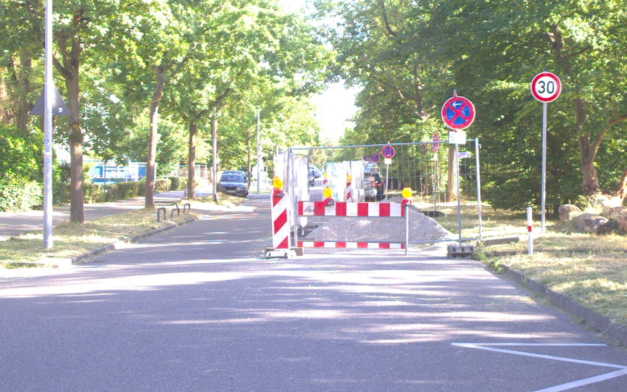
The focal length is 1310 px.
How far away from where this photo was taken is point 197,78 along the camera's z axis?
166 ft

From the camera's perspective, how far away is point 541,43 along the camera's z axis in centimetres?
3522

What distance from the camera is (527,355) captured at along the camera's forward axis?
10991 mm

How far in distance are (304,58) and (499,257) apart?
1408 inches

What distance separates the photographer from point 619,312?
12814 mm

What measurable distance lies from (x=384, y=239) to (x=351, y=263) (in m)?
6.80

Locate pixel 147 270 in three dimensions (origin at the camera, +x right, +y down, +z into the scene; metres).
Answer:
(-2.80, 1.25, 22.09)

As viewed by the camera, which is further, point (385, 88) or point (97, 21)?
point (385, 88)

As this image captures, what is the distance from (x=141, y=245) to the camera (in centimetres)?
2981

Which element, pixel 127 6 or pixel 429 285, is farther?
pixel 127 6

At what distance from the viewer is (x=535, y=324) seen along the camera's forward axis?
13282mm

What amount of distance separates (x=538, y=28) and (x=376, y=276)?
1244cm

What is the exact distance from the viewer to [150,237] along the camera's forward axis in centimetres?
3249

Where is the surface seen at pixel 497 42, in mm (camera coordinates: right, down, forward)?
(4420, -3659, 31458)

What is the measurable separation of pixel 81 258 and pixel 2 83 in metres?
27.1

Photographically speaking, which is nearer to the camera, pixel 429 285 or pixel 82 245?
pixel 429 285

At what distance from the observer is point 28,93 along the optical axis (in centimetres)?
5063

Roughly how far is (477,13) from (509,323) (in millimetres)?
19073

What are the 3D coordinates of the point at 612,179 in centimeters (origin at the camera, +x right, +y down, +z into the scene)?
(798, -44, 3501)

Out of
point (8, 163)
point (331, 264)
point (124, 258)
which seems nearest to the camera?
point (331, 264)

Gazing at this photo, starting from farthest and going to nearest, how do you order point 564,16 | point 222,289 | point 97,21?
point 97,21 > point 564,16 > point 222,289

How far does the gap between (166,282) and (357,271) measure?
2971mm

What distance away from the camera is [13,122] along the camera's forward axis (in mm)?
48624
